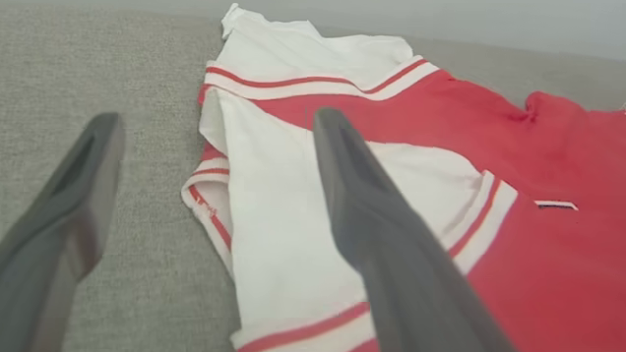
Question: ok so point x=12, y=277 and the garment located at x=549, y=243, which one is further away from the camera in this shot
Answer: the garment located at x=549, y=243

Question: The garment located at x=549, y=243 and point x=517, y=202: distance?
Answer: roughly 0.025 meters

Question: Please give distance of point x=279, y=276 from point x=12, y=277.
Answer: roughly 0.140 meters

Question: Along the viewing direction, how far away is point x=161, y=329?
Answer: roughly 0.173 meters

Question: Tell me which of point x=276, y=259 and point x=517, y=202 is more distant from the lens.
Answer: point x=517, y=202

Question: How far into the scene is point x=488, y=251, counting from the camera?
Answer: roughly 0.253 meters

Question: Is point x=339, y=322 less than 0.3 meters out from the lens?
Answer: yes

